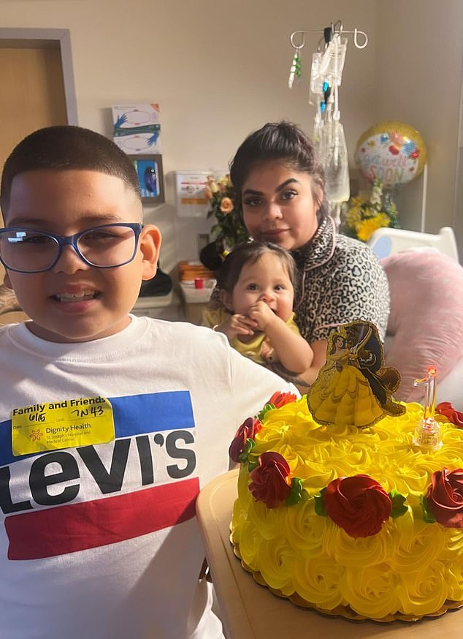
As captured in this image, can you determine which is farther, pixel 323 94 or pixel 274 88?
pixel 274 88

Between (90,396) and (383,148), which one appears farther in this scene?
(383,148)

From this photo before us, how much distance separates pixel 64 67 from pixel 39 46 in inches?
10.8

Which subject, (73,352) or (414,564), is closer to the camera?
(414,564)

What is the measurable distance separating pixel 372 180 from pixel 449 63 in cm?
69

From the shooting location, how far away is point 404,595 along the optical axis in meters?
0.57

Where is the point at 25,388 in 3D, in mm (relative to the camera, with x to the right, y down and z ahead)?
(-314, 105, 826)

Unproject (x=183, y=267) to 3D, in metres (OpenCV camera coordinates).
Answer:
(-0.31, -0.34, 3.53)

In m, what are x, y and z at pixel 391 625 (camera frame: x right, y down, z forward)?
(0.17, 0.32, 0.57)

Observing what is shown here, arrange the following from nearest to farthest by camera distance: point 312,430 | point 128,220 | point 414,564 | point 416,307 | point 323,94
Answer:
1. point 414,564
2. point 312,430
3. point 128,220
4. point 416,307
5. point 323,94

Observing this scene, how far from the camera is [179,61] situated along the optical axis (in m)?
3.40

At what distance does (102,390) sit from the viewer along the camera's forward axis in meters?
0.85

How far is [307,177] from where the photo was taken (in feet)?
4.51

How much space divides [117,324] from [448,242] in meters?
1.87

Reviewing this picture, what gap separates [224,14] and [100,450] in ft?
10.9

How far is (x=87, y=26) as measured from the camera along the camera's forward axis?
328 cm

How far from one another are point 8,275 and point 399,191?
3083 mm

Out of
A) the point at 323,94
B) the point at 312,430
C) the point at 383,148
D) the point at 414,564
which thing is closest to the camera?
the point at 414,564

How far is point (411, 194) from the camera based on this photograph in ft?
10.9

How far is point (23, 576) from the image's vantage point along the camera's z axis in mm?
794

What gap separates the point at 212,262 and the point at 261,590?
1.48 m

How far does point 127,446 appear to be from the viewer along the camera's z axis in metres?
0.84

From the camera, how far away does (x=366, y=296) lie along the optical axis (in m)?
1.30
